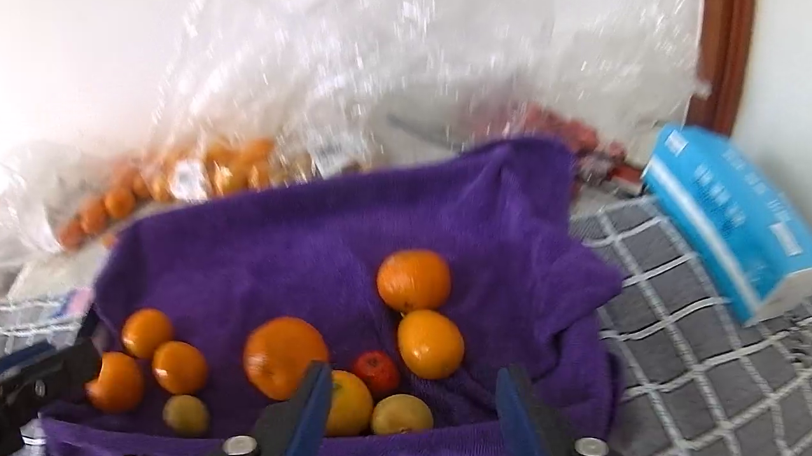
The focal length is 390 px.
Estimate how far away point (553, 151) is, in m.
0.277
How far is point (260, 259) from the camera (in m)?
0.277
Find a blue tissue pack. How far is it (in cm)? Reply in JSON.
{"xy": [733, 227], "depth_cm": 19.0}
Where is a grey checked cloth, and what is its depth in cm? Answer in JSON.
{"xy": [727, 380], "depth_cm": 16.3}
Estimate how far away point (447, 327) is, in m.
0.190
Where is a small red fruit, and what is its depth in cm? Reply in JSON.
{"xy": [377, 371], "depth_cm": 18.6}
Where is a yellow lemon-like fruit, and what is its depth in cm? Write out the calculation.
Pixel: (402, 414)
Opposite edges: (371, 417), (430, 410)
Span in pixels = √((430 - 371)² + (417 - 410)²) = 59 px
Physical span ≈ 2.7 cm
Depth = focal length · physical span / span in pixels = 390 · 2.7 / 59 = 17.8 cm
